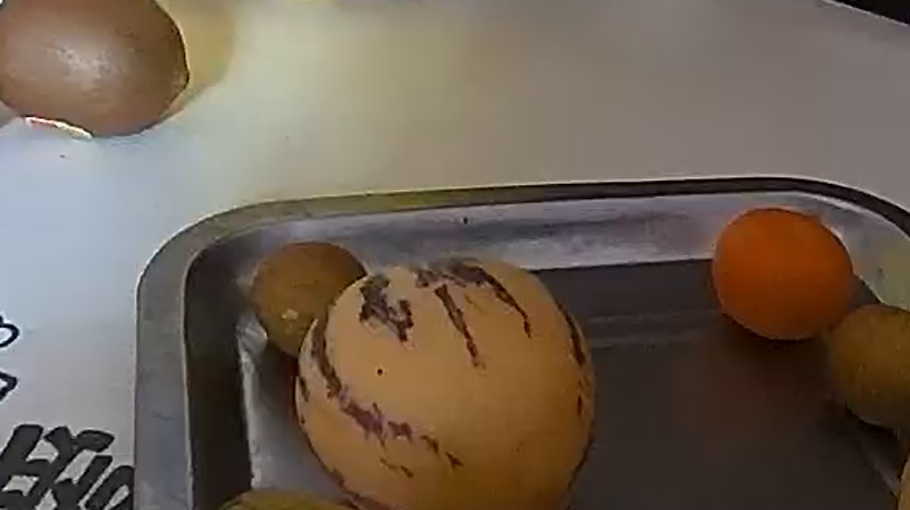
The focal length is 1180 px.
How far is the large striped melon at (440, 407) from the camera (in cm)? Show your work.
True span ≈ 5.1 cm
Edges: (297, 418), (593, 397)
Span in the image = √((593 − 297)² + (418 − 397)²) = 297 px
Distance = focal length × true span ÷ span in the image = 1180 × 5.1 ÷ 297 = 20.3 cm
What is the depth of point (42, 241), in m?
0.298
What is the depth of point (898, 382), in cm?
23.6
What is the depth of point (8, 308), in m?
0.274
